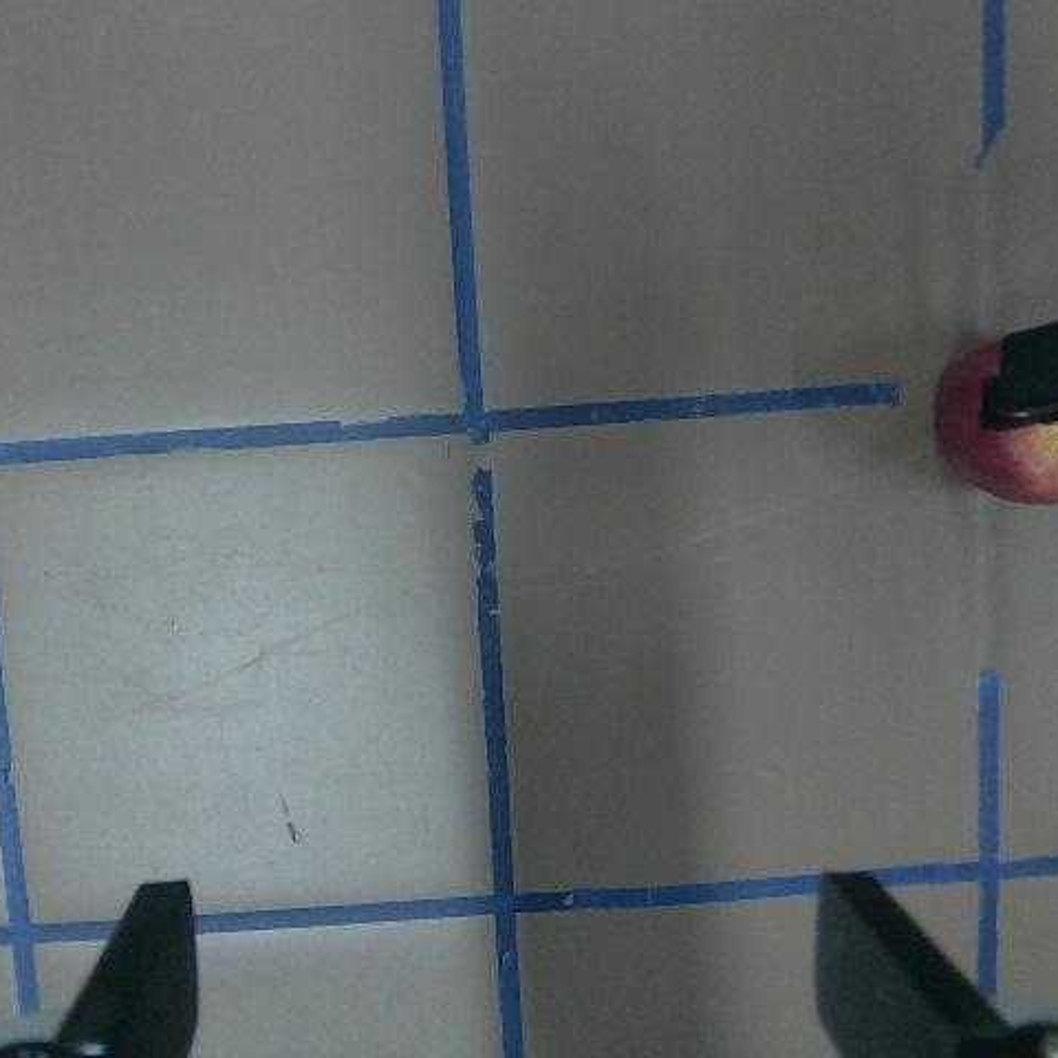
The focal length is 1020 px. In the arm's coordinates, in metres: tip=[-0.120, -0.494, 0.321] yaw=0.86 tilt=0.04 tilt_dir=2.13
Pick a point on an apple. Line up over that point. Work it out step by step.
Apple: pixel (1034, 463)
Going straight down, the gripper lands at: (445, 599)
Gap right in the image ≈ 0.242 m
Gap up in the image ≈ 0.061 m
Image right, in the arm's axes = (cos(yaw), sin(yaw)) = (cos(0.86), sin(0.86)) = (0.652, 0.758)
Image up, in the arm's axes = (-sin(yaw), cos(yaw)) = (-0.758, 0.652)
Move = gap right × image right + gap up × image up = 0.242 × (0.652, 0.758) + 0.061 × (-0.758, 0.652) = (0.112, 0.223) m
New position = tip + move = (-0.120, -0.494) + (0.112, 0.223) = (-0.008, -0.271) m
Distance to move = √(0.112² + 0.223²) = 0.250 m
Lined up before the move (within 0.02 m)? 0.250 ≥ 0.02, so no
